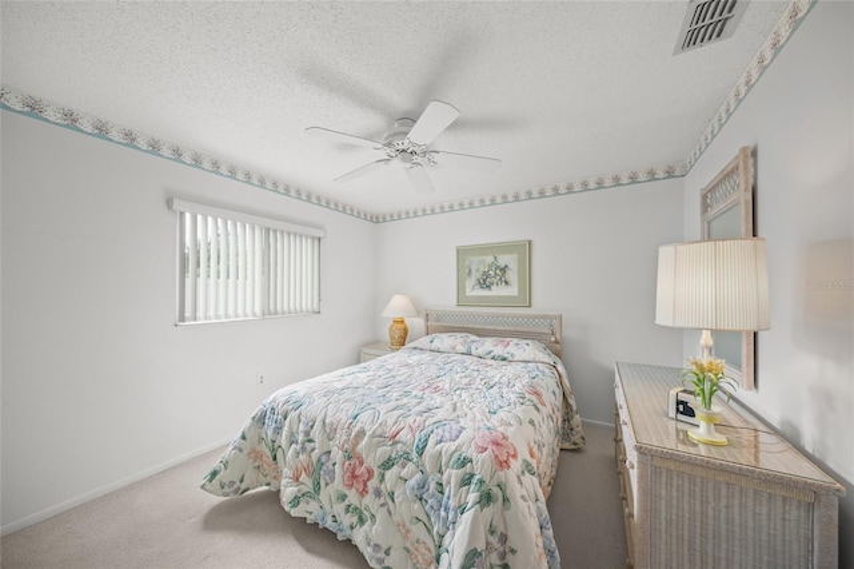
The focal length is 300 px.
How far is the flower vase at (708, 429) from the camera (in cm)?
116.3
